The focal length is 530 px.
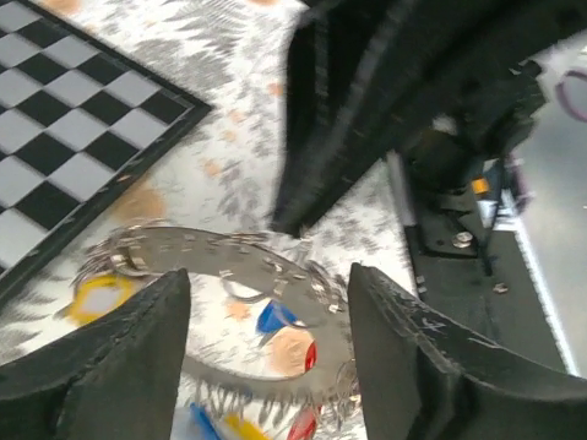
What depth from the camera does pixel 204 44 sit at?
57.2 centimetres

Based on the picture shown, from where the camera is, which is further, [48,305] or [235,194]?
[235,194]

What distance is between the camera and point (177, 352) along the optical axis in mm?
129

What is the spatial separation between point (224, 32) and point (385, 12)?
17.92 inches

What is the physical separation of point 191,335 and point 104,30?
0.35 meters

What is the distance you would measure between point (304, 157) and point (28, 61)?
1.257ft

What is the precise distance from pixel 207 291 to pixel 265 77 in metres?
0.27

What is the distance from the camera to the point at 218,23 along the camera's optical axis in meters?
0.60

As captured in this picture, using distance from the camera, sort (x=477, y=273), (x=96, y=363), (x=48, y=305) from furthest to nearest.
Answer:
1. (x=477, y=273)
2. (x=48, y=305)
3. (x=96, y=363)

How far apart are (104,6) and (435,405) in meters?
0.60

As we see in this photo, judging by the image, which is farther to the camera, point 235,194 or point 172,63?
point 172,63

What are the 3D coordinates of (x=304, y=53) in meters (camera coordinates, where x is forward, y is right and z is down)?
(0.198, 0.004, -0.063)

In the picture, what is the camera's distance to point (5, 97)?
429 mm

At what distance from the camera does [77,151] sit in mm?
417

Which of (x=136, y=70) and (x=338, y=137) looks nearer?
(x=338, y=137)

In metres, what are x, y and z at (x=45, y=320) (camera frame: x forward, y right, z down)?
(0.352, -0.169, 0.068)

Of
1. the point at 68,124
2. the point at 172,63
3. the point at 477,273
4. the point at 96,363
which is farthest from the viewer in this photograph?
the point at 172,63

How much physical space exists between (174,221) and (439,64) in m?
0.30

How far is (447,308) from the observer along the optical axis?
0.44m

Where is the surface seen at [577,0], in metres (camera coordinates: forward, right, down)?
(0.142, 0.076, -0.059)

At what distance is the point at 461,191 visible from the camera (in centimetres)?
52.1

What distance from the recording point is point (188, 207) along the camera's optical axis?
440mm

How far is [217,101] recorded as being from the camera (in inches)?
20.69
